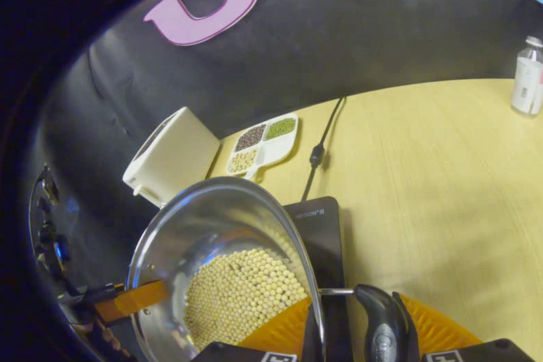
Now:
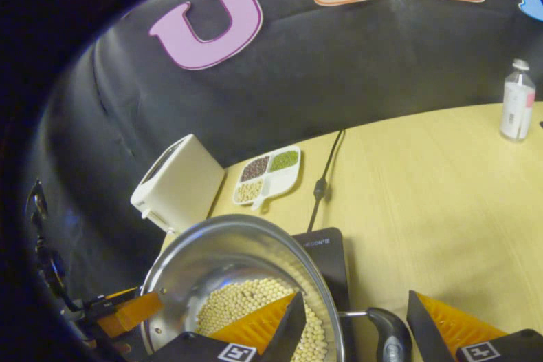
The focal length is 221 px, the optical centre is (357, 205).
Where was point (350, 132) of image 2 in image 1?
[351, 99]
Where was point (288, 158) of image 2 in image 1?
[285, 126]
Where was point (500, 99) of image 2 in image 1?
[513, 74]
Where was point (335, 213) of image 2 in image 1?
[332, 182]
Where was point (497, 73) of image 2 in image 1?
[509, 48]
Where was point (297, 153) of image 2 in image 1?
[294, 120]
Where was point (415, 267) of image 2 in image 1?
[416, 240]
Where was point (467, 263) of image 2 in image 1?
[473, 240]
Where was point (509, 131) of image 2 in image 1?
[521, 105]
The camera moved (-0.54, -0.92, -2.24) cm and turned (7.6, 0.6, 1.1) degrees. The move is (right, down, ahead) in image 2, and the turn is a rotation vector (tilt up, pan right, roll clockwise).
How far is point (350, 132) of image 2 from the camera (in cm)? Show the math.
In image 1: (351, 99)
Lens distortion: too large to triangulate
Depth by eye ≈ 50.8 cm
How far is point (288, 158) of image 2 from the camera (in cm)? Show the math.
In image 1: (285, 126)
Lens distortion: too large to triangulate
Depth by eye ≈ 46.2 cm
